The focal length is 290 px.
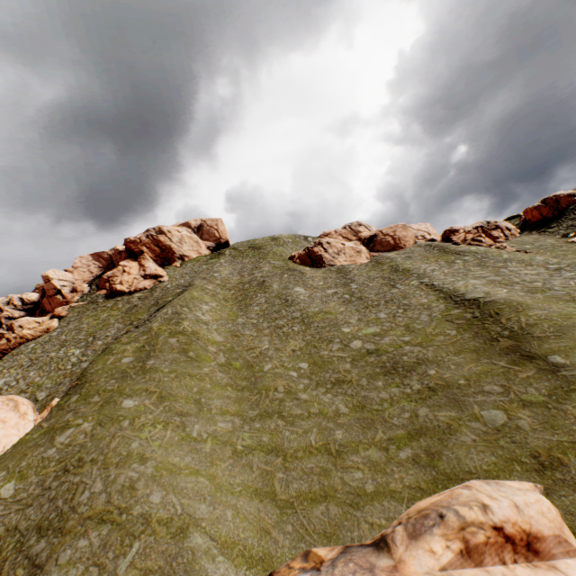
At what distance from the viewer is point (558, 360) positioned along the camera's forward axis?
1858cm

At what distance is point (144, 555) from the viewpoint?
1167 cm

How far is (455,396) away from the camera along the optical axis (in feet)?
61.9

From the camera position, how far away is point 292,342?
31688mm

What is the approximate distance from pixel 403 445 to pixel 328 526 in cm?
626

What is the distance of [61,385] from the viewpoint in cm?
3544

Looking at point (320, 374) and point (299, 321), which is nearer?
point (320, 374)

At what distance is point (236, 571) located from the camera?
38.0ft

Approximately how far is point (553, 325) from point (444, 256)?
24519 millimetres

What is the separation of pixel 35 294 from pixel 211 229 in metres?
44.3

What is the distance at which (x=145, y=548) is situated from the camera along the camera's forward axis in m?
11.9

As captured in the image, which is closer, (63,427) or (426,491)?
(426,491)

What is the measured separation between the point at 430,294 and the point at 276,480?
85.9 feet

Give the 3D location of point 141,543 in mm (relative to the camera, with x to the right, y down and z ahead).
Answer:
(-6122, 10680, 12055)

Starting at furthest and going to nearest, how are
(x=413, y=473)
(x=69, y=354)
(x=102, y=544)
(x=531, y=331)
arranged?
(x=69, y=354), (x=531, y=331), (x=413, y=473), (x=102, y=544)

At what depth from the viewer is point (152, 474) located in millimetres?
15180

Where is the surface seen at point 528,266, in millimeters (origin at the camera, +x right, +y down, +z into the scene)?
(29493, -2591, 35281)

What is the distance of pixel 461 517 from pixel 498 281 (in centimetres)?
2910

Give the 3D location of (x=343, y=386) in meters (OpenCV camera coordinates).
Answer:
(4.47, 7.96, 23.27)

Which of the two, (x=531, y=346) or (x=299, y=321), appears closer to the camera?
(x=531, y=346)

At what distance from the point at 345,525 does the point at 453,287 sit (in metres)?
27.7

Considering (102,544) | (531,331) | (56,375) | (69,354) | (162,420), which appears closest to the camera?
(102,544)

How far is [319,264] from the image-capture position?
2254 inches
